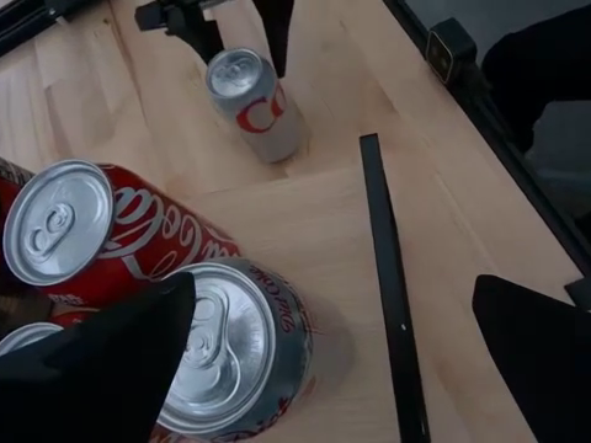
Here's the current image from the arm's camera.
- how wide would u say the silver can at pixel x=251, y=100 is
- roughly 51 mm
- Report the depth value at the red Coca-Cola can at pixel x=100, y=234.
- roughly 152 mm
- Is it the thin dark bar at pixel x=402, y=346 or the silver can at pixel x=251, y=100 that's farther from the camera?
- the silver can
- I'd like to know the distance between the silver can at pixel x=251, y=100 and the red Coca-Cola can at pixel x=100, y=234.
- roughly 190 mm
